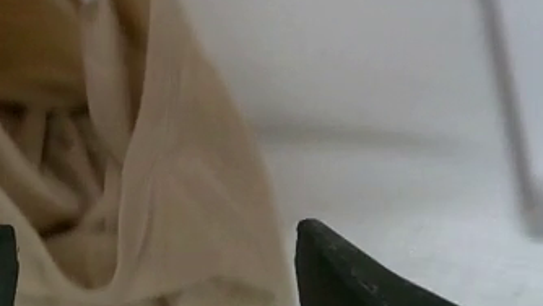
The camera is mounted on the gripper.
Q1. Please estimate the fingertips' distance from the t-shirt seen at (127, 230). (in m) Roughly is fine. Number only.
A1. 0.16

